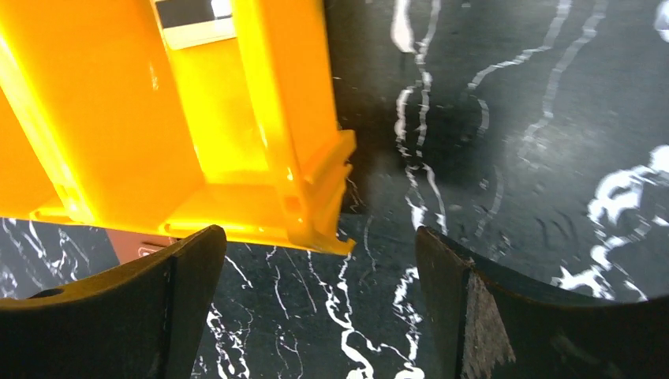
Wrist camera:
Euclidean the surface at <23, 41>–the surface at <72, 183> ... 5.9 cm
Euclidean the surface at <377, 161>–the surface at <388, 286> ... 8.8 cm
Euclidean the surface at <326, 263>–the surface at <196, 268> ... 12.5 cm
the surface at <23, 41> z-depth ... 13.2 cm
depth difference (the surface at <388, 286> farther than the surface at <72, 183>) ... 7.1 cm
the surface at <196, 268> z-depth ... 12.0 cm
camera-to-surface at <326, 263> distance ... 23.5 cm
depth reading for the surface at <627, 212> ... 15.8 cm
